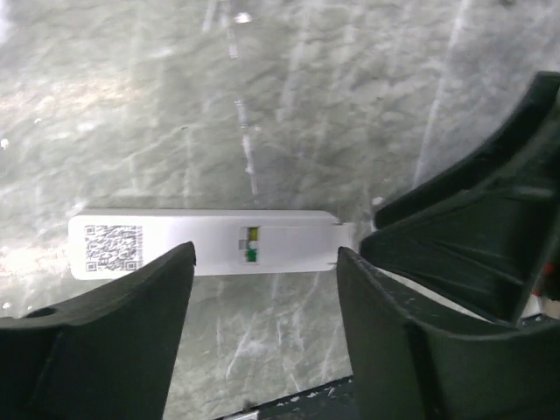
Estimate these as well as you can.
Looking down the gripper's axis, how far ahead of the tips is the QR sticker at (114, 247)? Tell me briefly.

About 1.7 cm, forward only.

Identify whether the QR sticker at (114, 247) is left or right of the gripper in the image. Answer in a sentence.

I'm going with left.

